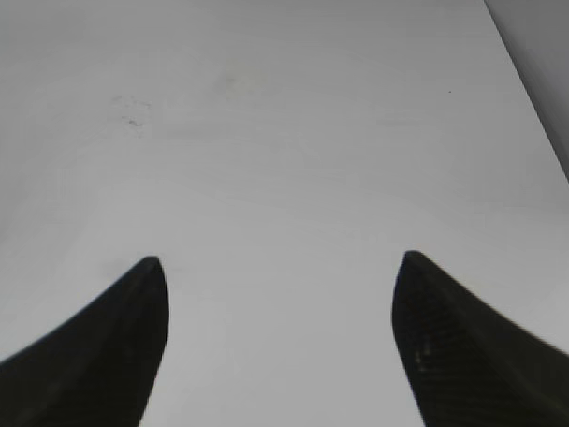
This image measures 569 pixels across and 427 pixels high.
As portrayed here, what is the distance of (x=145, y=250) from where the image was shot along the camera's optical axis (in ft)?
1.172

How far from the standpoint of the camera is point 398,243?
0.371 m

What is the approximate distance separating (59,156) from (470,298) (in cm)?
39.4

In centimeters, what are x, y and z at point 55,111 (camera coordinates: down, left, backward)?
(-9.6, 21.6, -43.6)

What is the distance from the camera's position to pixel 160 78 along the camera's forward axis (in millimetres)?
469

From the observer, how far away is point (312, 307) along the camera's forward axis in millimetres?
337

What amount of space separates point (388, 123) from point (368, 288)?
0.180 metres

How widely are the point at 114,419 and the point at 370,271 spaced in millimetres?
286

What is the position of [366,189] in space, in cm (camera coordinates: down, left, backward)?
(-2.1, -7.2, -40.0)

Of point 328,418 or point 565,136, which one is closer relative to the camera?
point 328,418

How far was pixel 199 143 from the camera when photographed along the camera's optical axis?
42.1 cm

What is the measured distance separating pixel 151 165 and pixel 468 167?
28.6 centimetres

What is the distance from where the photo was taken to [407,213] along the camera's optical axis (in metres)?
0.388

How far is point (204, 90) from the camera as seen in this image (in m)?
0.462

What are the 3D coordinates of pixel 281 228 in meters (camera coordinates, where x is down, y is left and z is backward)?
(0.012, 0.003, -0.374)

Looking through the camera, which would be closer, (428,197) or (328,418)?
(328,418)

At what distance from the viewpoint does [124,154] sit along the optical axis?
41.0 centimetres

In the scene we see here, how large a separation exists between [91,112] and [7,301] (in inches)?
7.50

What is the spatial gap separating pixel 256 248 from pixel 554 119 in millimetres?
350

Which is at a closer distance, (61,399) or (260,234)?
(61,399)

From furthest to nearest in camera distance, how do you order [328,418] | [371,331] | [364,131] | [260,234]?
1. [364,131]
2. [260,234]
3. [371,331]
4. [328,418]

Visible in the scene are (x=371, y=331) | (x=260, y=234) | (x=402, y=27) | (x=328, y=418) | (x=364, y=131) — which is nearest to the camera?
(x=328, y=418)

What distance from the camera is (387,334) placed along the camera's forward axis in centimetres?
32.9
